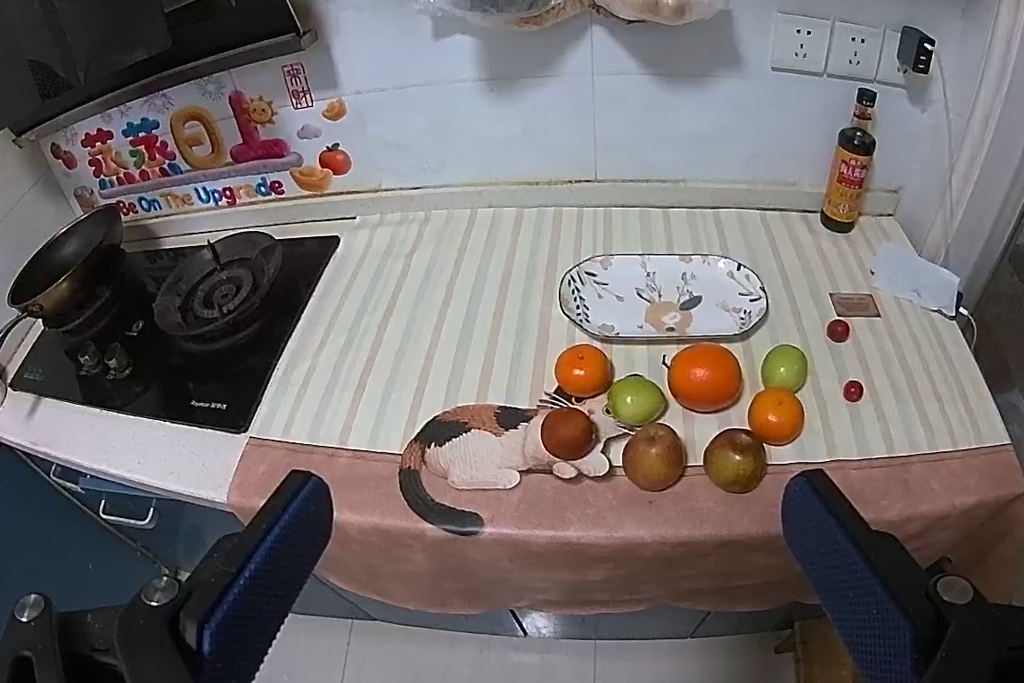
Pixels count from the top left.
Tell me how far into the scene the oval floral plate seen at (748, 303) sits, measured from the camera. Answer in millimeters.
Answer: About 700 millimeters.
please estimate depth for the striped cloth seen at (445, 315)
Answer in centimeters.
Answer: About 73.9 centimeters.
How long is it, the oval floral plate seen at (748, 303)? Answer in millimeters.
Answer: About 280 millimeters.
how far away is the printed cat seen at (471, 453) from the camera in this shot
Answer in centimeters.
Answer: About 58.4 centimeters.
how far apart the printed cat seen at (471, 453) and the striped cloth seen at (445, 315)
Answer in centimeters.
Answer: About 22.5 centimeters.
